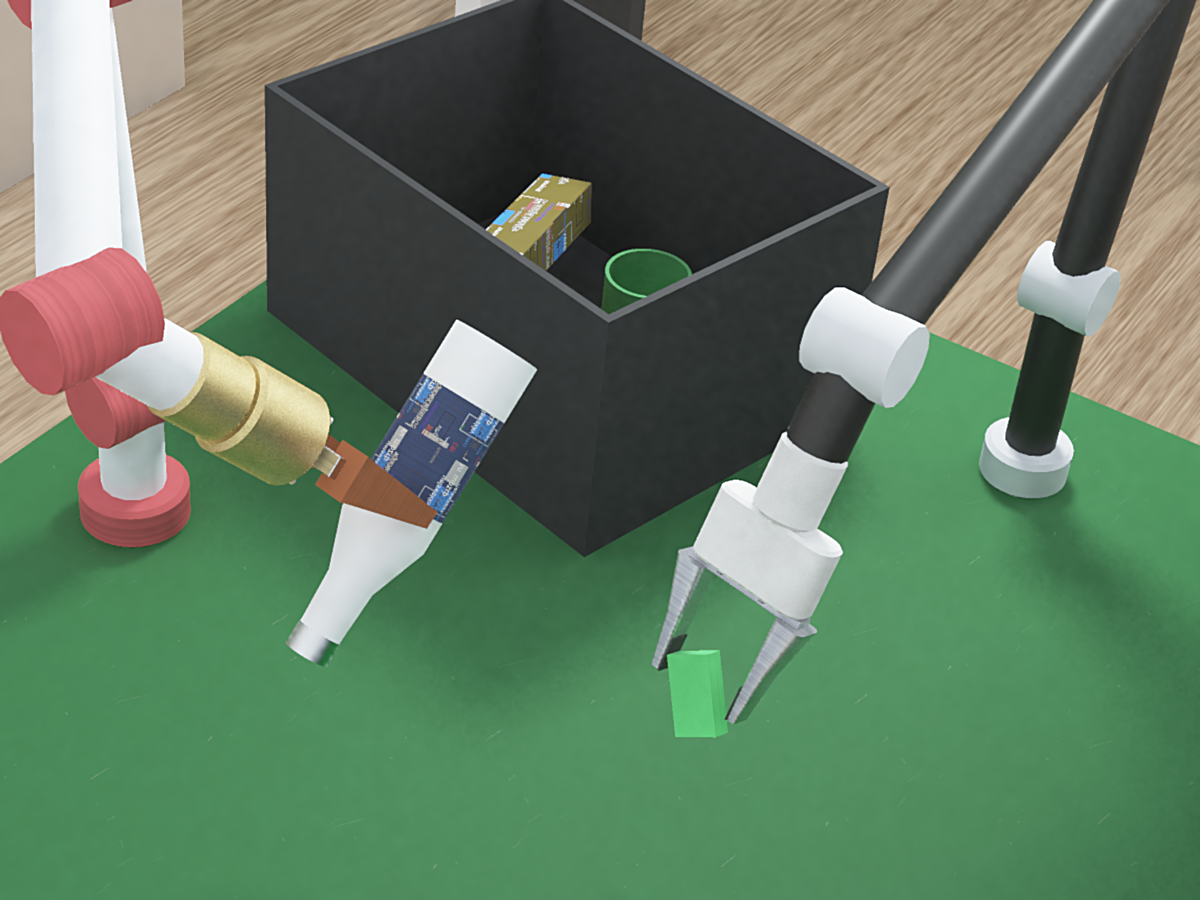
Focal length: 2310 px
### What is the depth value of the bottle at column 425, row 466? A rough figure will do.
It's about 1.4m away.

### farther from camera: the block at column 697, row 693 than the surface at column 1029, row 342? Return a boolean.
false

### Estimate the camera's range to the surface at column 1085, row 124. A rough figure will do.
Maybe 3.7m.

### Tell me how far into the scene the surface at column 349, row 370 sits, measured from the camera. A rough figure will do.
It's about 1.9m away.

### Estimate the camera's range to the surface at column 31, row 431. A rough figure will do.
Somewhere near 2.9m.

### Quick one: depth of the surface at column 293, row 616? A rough figure will do.
The depth is 1.7m.

